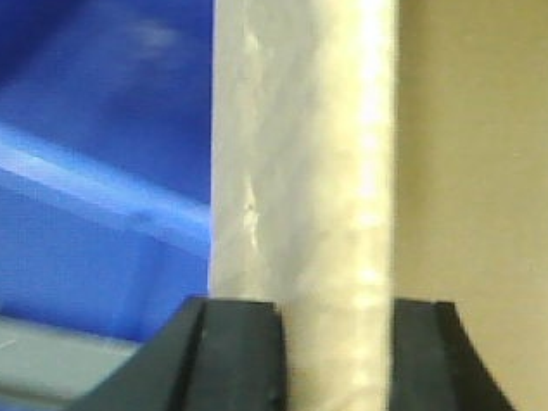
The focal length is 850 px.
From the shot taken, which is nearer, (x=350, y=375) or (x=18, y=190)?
(x=350, y=375)

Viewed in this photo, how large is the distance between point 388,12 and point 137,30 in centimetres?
79.1

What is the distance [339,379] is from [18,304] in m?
0.518

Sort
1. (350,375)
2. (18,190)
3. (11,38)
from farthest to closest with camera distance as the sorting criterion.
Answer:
1. (11,38)
2. (18,190)
3. (350,375)

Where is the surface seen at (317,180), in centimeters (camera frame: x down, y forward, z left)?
(-0.3, 9.5, -0.5)

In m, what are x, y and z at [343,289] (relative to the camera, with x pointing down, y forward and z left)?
(0.009, 0.092, -0.007)

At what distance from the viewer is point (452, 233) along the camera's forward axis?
312 millimetres

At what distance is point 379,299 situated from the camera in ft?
0.294

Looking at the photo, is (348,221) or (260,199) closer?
(348,221)

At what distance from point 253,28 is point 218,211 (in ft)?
0.135

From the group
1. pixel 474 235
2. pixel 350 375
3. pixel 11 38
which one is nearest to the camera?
pixel 350 375

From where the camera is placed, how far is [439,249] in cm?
30.9

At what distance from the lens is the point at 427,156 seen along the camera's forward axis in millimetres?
317

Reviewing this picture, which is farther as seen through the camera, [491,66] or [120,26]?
[120,26]

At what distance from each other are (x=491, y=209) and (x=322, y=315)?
23.5 centimetres

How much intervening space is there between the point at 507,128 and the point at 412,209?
50mm

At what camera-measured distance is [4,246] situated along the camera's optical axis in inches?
20.47

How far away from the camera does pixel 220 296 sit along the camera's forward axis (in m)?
0.149

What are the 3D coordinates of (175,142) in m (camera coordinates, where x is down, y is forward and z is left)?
(-0.057, 0.762, 0.088)

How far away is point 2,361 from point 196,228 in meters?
0.183

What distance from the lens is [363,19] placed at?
0.092m

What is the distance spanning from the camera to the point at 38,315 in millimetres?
579

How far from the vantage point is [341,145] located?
0.092 metres
